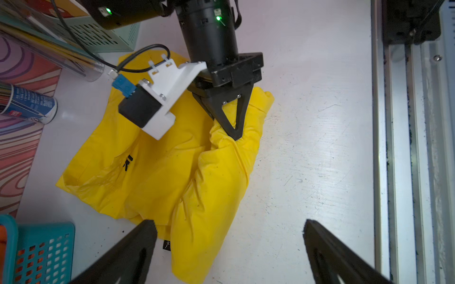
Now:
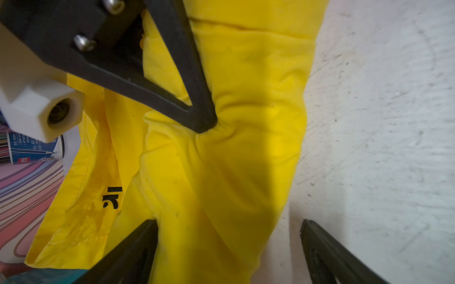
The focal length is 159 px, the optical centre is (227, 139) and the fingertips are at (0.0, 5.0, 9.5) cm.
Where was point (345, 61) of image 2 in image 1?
[277, 118]
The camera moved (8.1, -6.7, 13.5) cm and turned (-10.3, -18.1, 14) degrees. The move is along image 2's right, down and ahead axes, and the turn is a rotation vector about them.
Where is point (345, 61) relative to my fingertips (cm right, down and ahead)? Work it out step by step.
Same point in image 1: (277, 118)
Lens distortion: small
Corrected for the turn = (277, 118) rotated by (10.3, 18.1, -14) degrees = (332, 60)
Parallax in x = 332 - 345 = -13 px
Pixels from centre = 332 - 227 = 105 px
Depth = (focal length * move right - pixels from centre * move ahead) / parallax = (159 * 8.1 - 105 * 13.5) / (-13) = (1287.9 - 1417.5) / (-13) = -129.6 / (-13) = 10.0 cm
Right of the camera ≈ 7.4 cm
Down from the camera ≈ -4.6 cm
From the fingertips = (right, down, depth) - fingertips = (7.4, -4.6, 10.0) - (0.0, 5.0, 9.5) = (7.4, -9.6, 0.5) cm
Is that point where the fingertips would close? no
